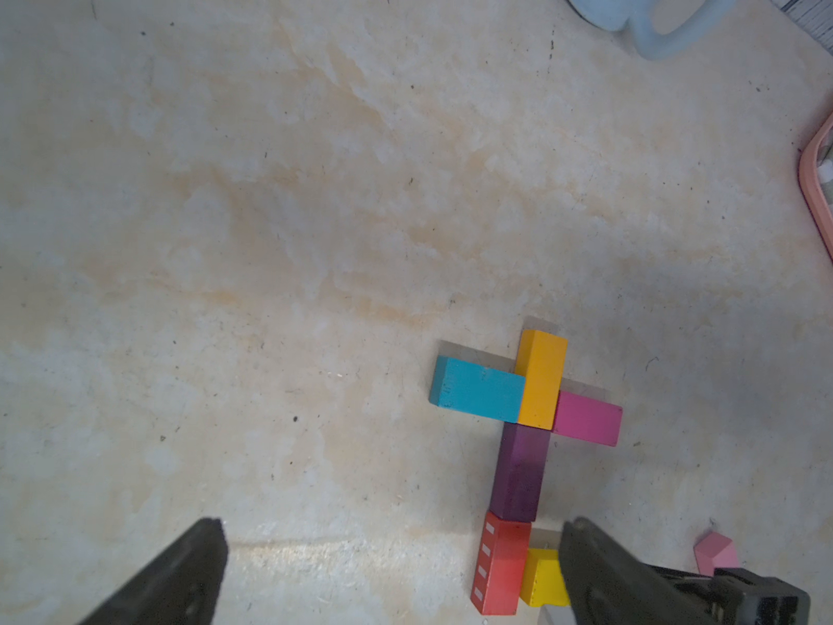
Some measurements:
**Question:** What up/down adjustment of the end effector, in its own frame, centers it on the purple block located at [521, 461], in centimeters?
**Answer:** The TCP, moving up or down in the gripper's frame to center on the purple block located at [521, 461], needs to go 9.1 cm down.

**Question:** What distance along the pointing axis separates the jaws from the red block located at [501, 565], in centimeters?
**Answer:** Looking down the gripper's axis, the fingertips are behind the red block located at [501, 565] by 7.4 cm.

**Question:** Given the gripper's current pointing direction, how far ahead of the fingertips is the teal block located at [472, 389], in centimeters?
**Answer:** Along the gripper's pointing direction, the teal block located at [472, 389] lies ahead of the fingertips by 11.7 cm.

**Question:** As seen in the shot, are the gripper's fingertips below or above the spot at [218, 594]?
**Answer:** In the shot, the gripper's fingertips are above the spot at [218, 594].

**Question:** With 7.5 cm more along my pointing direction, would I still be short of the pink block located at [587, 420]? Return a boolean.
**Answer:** True

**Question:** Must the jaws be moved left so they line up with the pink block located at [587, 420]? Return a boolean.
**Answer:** False

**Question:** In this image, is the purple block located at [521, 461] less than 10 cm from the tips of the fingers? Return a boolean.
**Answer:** False

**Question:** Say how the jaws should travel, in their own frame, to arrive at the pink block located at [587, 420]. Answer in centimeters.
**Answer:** The fingertips will meet the pink block located at [587, 420] after a gripper-frame move of 14.6 cm right, 7.8 cm down and 13.0 cm forward.

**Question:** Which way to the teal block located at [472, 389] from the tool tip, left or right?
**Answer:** Horizontally, the teal block located at [472, 389] is offset from the gripper to the right.

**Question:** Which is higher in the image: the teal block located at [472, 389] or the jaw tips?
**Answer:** In the image, the teal block located at [472, 389] appears higher than the jaw tips.

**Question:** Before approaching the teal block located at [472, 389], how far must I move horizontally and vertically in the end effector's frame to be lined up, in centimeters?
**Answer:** The alignment correction needed for the teal block located at [472, 389] in the gripper's frame is 5.8 cm right and 4.4 cm down.

